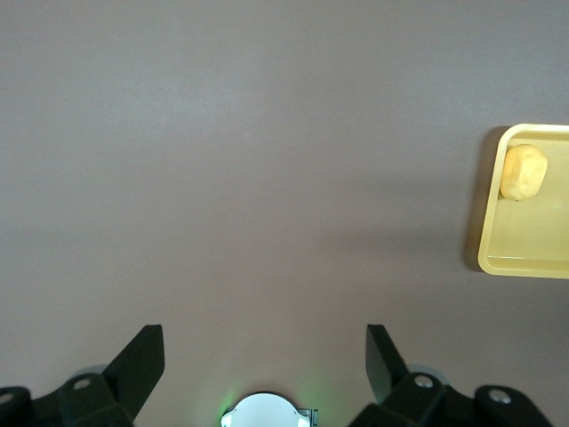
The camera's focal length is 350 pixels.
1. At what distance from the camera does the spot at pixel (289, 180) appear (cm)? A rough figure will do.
61 cm.
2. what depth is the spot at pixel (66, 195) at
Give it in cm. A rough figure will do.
64 cm.
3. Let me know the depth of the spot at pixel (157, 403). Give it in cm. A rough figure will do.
73 cm.
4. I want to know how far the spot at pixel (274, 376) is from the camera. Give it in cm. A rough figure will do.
70 cm.
